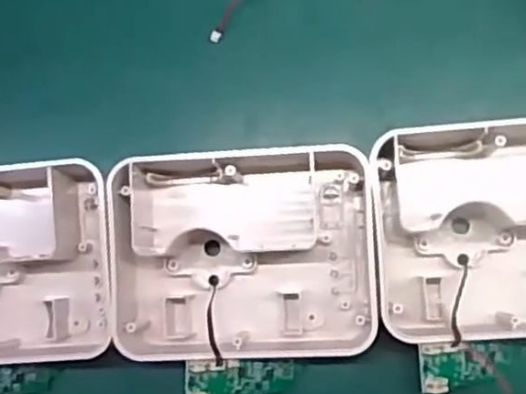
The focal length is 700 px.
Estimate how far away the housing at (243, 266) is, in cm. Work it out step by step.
Edge pixels: (110, 252), (375, 252)
Real span ≈ 13.2 cm
Span in the image = 375 - 110 = 265 px
Distance = focal length * real span / span in the image = 700 * 13.2 / 265 = 34.9 cm
